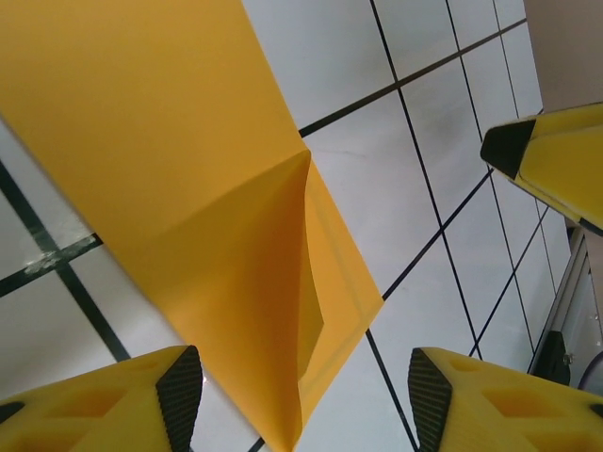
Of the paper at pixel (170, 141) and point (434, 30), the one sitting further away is point (434, 30).
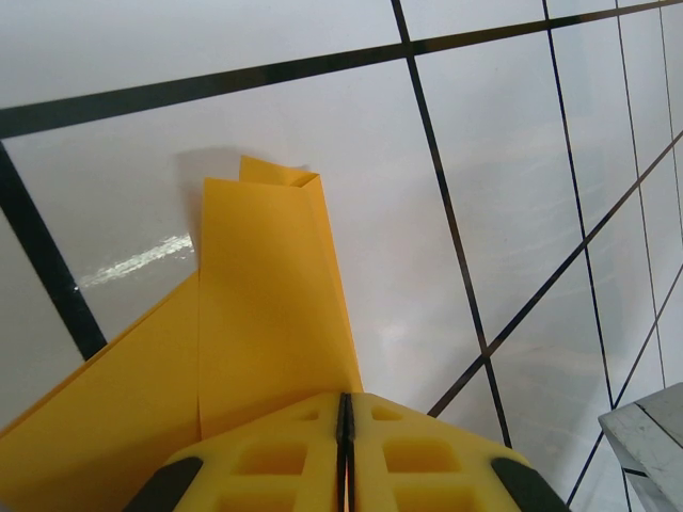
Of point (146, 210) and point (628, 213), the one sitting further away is point (628, 213).
